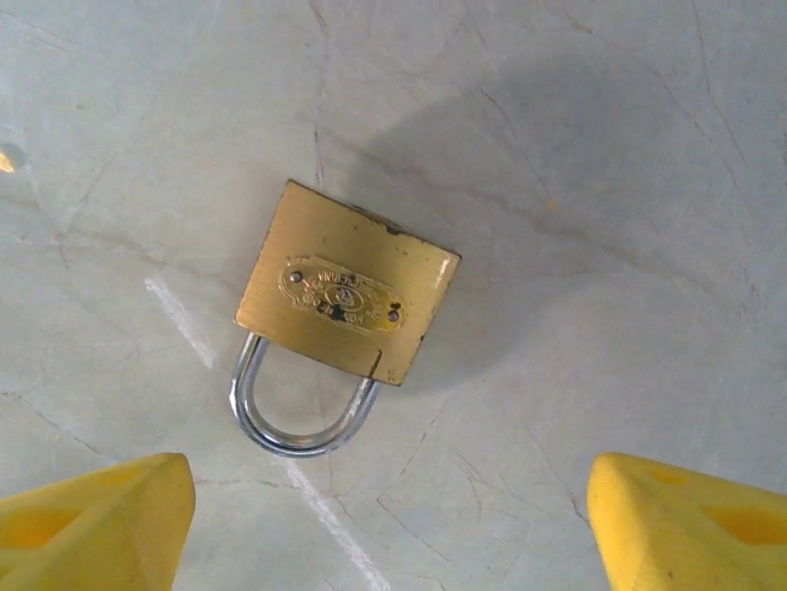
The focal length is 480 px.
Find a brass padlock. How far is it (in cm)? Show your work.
Position in the image: (346, 289)
Edges: (242, 300), (408, 368)
Apparent size = √((408 - 242)² + (368 - 300)²) = 179 px
Real size ≈ 4.6 cm
Distance = focal length · real size / apparent size = 480 · 4.6 / 179 = 12.3 cm
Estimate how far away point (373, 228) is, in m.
0.118
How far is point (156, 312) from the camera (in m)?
0.135
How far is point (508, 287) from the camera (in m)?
0.140
